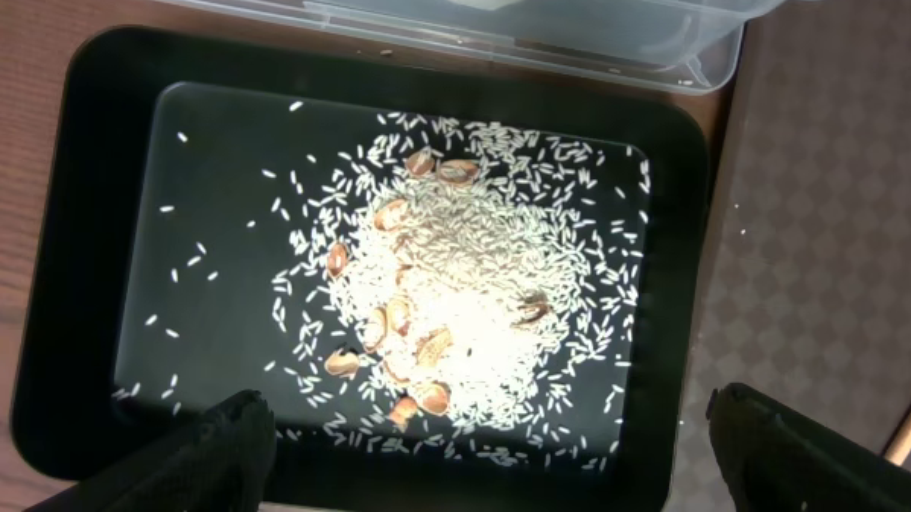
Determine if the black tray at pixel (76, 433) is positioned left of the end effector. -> Yep
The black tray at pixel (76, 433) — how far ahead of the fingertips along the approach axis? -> I'd say 8.4 centimeters.
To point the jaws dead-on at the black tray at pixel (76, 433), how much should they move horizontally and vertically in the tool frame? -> Move the gripper 18.0 centimeters to the left and 9.9 centimeters down.
